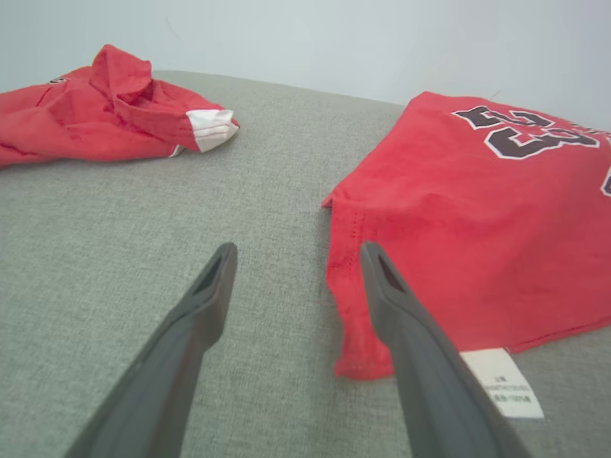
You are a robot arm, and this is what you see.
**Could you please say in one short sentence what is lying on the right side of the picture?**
It is a piece of red fabric with dark, white-outlined printing, which looks like a garment.

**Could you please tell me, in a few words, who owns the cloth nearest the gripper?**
Sorry, I can't tell from the photo.

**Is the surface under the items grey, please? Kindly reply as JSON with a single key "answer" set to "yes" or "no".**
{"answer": "yes"}

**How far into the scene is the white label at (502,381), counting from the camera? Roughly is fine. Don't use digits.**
six inches

